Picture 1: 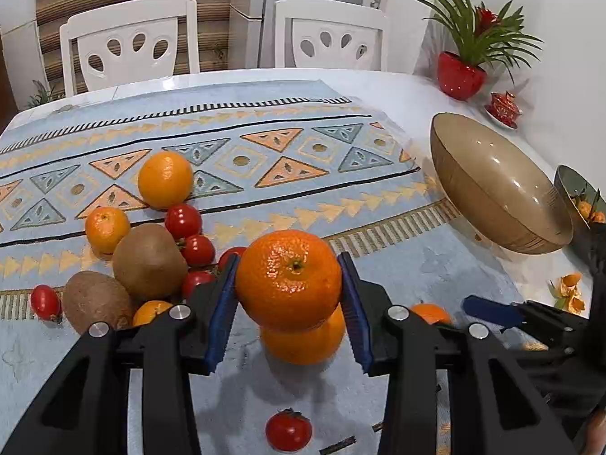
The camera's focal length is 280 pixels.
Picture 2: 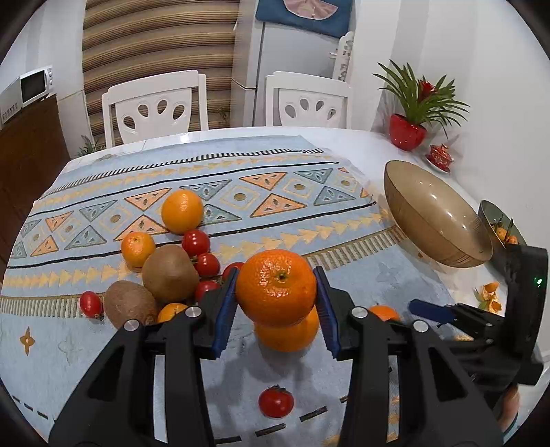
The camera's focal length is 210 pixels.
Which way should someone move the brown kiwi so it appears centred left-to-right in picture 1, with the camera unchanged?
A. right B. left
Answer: A.
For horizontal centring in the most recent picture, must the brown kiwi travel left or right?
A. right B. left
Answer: A.
